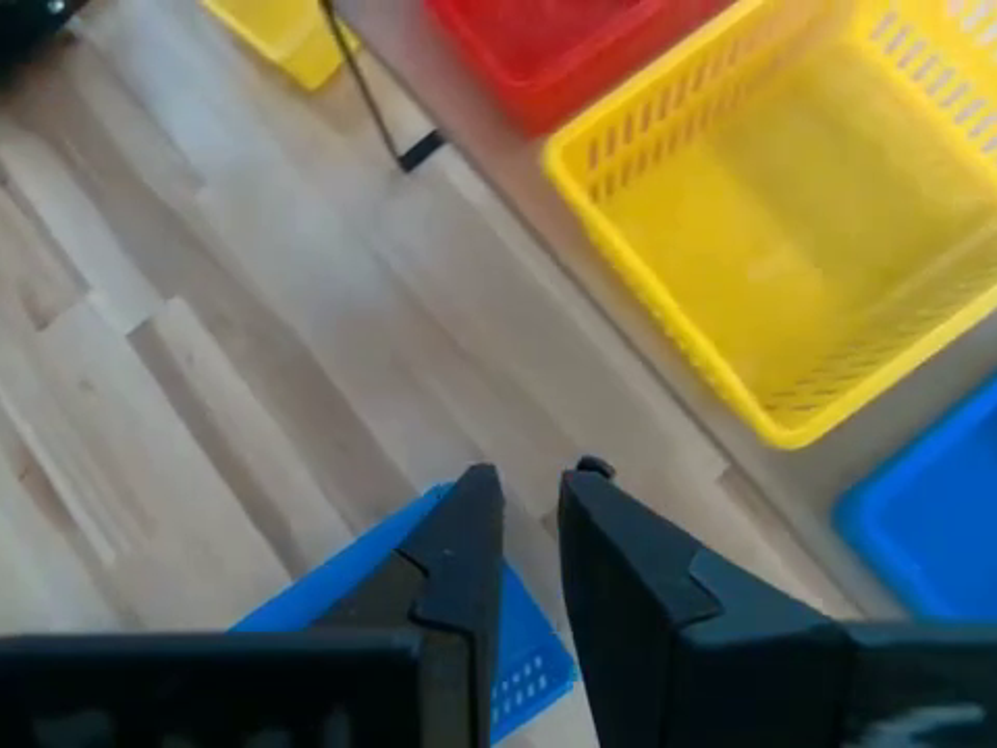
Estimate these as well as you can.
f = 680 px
Q: Could the gripper sweep through the whole left half of the photo and hit the part of the yellow basket at (846,167)?
A: No.
Q: Turn this picture through a half turn: is the blue basket at (981,522) then on the left or right of it?
A: Left.
